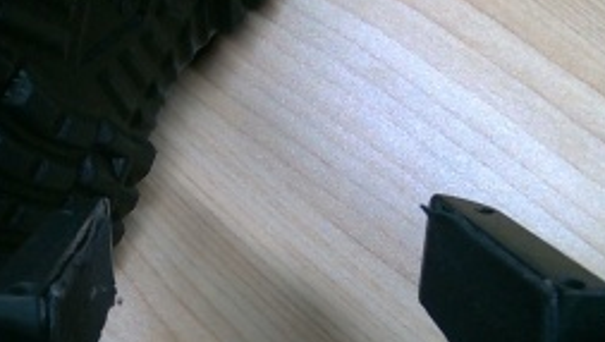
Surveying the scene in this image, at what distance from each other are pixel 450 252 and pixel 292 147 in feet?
0.209

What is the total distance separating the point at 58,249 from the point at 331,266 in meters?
0.084

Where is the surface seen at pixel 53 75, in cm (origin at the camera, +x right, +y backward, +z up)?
(-4.4, -8.7, 1.7)

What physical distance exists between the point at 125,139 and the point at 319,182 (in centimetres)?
5.5

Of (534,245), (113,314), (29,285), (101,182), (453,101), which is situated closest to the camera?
(29,285)

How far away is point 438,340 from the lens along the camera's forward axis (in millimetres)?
138

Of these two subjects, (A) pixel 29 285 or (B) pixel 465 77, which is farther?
(B) pixel 465 77

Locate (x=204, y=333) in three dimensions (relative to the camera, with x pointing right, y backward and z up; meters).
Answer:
(-0.026, -0.132, -0.043)

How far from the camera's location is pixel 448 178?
14.8cm

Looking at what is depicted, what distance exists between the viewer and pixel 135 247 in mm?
135

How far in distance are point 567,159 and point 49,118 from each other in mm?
133

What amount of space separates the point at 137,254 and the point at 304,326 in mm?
48

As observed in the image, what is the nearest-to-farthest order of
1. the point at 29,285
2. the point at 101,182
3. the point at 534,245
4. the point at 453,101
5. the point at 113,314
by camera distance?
the point at 29,285 < the point at 534,245 < the point at 101,182 < the point at 113,314 < the point at 453,101

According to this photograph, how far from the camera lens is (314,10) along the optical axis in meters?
0.155

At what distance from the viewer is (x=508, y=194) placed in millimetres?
149

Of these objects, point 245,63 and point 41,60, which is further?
point 245,63

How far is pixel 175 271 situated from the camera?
5.31 inches

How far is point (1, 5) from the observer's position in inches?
2.83

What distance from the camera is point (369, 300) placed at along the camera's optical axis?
0.455 ft

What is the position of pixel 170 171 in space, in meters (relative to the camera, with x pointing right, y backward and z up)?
(-0.036, -0.140, 0.000)

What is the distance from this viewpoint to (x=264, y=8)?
154 millimetres

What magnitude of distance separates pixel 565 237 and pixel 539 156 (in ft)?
0.074
